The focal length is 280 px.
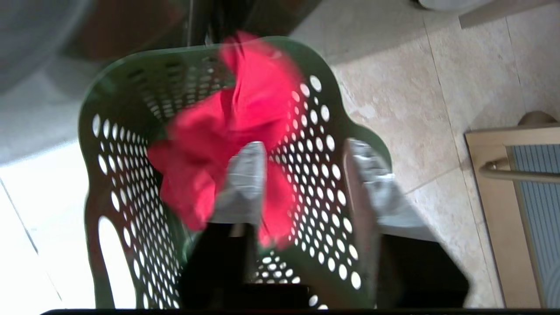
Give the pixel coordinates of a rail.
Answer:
[512,174]

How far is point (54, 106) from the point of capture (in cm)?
31.9

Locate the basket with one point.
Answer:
[145,70]

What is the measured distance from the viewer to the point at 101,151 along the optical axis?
0.28m

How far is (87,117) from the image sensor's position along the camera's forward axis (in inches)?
10.66

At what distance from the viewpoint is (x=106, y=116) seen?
0.930ft

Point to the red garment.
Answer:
[245,101]
